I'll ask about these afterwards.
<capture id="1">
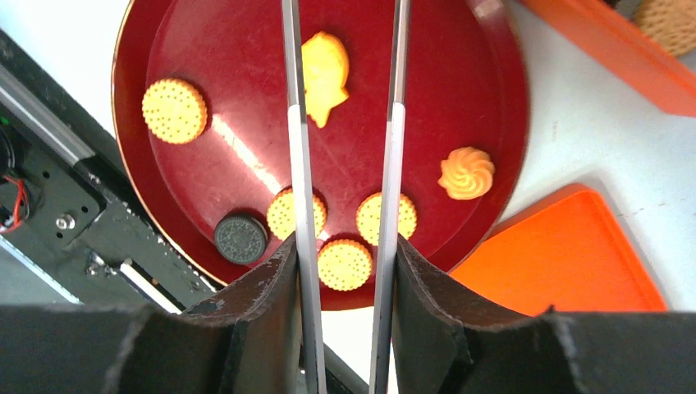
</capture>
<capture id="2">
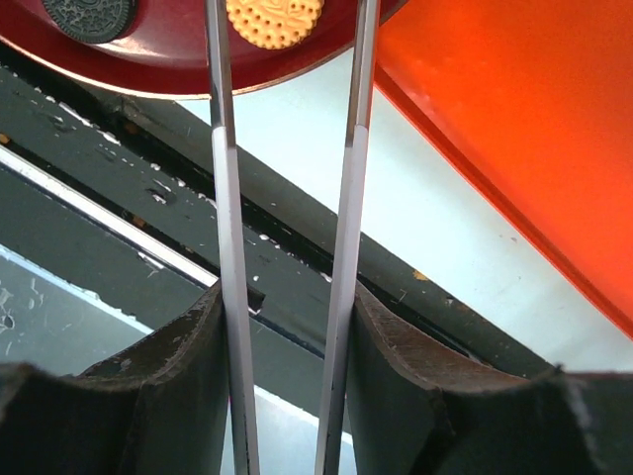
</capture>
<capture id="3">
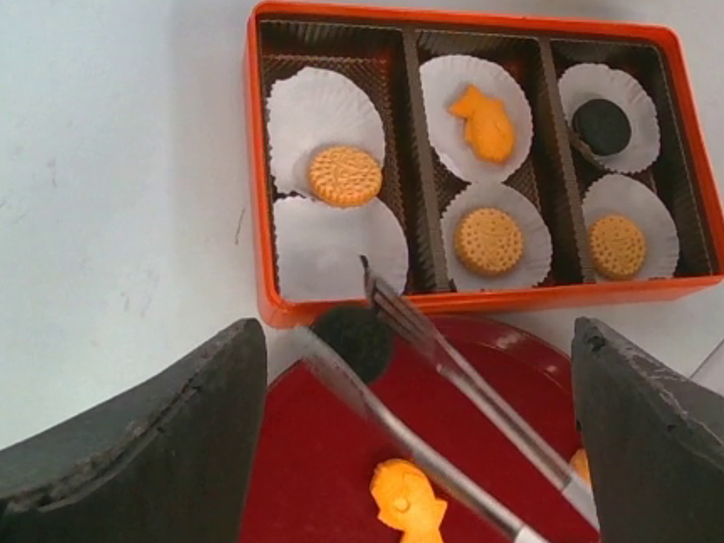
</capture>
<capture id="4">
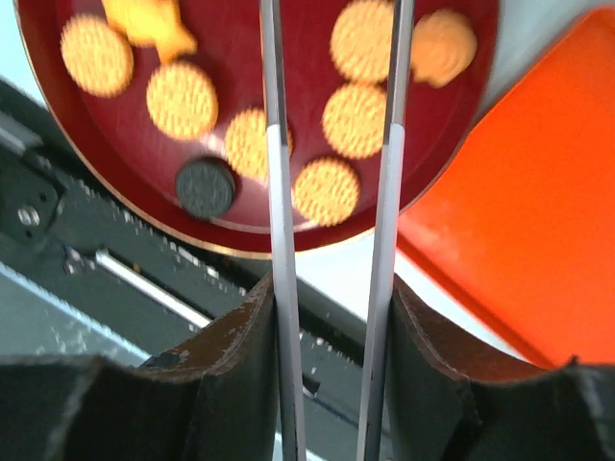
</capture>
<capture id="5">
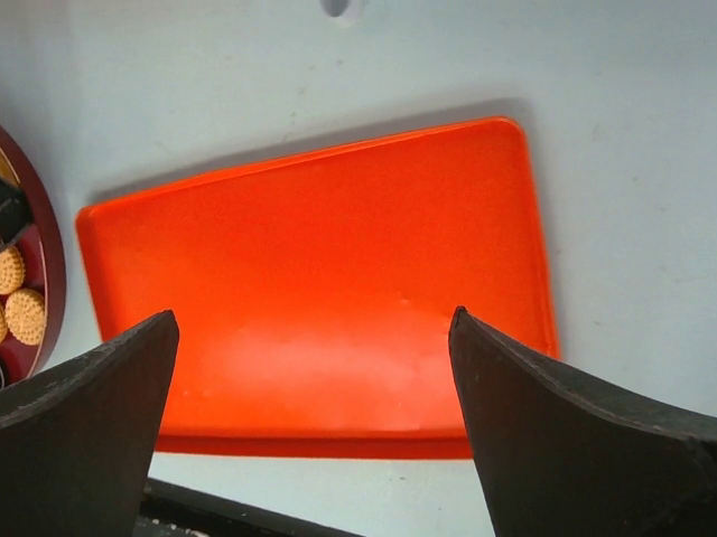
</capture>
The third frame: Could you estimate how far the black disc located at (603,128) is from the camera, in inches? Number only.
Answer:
21.1
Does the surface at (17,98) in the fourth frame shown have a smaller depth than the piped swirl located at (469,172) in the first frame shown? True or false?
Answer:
False.
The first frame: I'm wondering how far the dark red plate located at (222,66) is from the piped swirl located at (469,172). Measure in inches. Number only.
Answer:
7.9
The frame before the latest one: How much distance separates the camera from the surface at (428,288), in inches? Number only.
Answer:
13.0
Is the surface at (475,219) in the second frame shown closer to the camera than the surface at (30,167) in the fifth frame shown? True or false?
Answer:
True.
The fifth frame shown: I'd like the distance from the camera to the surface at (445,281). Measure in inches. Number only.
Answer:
12.0
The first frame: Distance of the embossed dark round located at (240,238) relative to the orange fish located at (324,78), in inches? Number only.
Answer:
5.8
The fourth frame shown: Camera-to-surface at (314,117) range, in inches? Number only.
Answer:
11.4
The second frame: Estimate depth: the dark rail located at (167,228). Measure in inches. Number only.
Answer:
10.9
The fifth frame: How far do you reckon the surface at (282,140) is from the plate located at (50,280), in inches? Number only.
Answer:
8.6
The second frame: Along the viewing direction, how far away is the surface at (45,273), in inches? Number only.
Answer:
11.5
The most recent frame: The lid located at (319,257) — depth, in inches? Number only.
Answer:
12.6
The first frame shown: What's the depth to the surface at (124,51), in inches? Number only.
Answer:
9.6
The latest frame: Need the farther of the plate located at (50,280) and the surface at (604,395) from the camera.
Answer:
plate located at (50,280)
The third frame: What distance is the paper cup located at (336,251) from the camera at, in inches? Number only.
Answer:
18.6
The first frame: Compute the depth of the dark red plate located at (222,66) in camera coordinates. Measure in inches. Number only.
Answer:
10.4
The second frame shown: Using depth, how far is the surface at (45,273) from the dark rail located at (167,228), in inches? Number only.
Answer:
4.0
